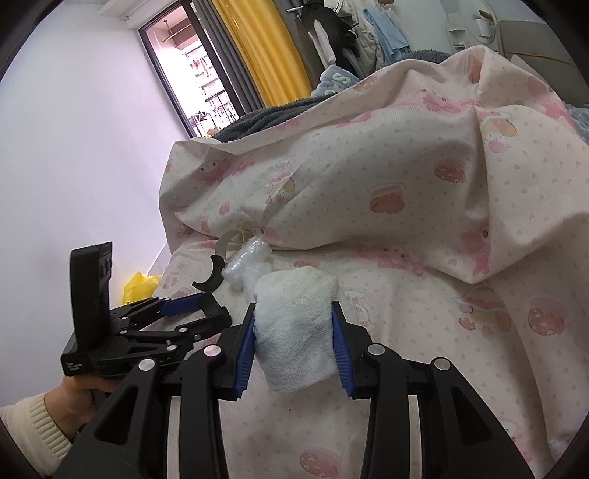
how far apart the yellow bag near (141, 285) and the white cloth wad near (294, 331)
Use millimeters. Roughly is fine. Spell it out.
One thousand two hundred ten millimetres

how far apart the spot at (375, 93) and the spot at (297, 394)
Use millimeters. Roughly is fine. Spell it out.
Two hundred seventy-nine millimetres

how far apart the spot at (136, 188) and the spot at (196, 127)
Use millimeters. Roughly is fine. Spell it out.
One thousand three hundred fourteen millimetres

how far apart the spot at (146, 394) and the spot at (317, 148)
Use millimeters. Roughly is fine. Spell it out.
Two hundred seventeen millimetres

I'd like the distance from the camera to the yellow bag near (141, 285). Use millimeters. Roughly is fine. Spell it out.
Nine hundred ninety millimetres

